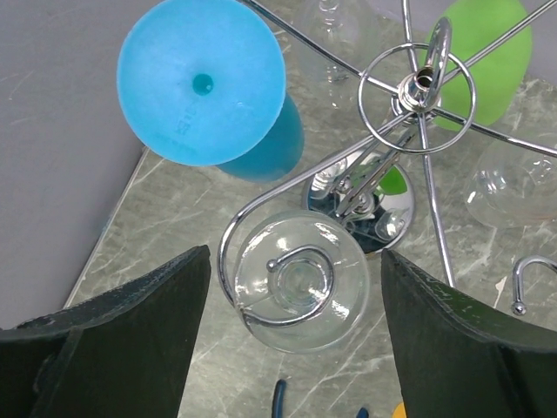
Swinging the camera right or left would put the silver rack @ column 414, row 96 farther from the centre of view. Which is it?
Answer:
left
Would rotating the camera to the right push the silver rack @ column 414, row 96 further from the centre of view?
Answer:
no
